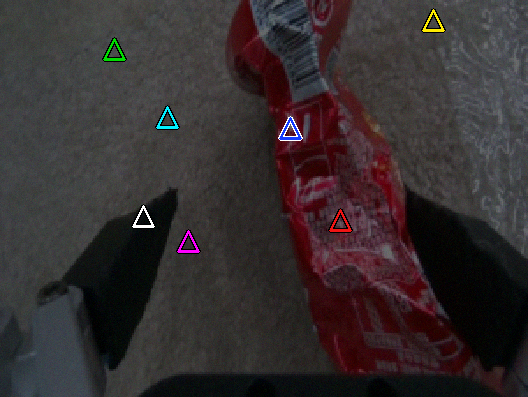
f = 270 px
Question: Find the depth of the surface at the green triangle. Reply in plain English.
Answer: The surface at the green triangle sits about 154 mm away.

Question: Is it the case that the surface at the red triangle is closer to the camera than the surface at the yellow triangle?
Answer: Yes.

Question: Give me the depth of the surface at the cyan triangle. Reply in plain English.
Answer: Maybe 148 mm.

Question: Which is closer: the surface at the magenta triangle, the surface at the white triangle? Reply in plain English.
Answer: I'd say the surface at the white triangle.

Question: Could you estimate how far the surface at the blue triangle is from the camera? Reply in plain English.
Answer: Approximately 95 mm.

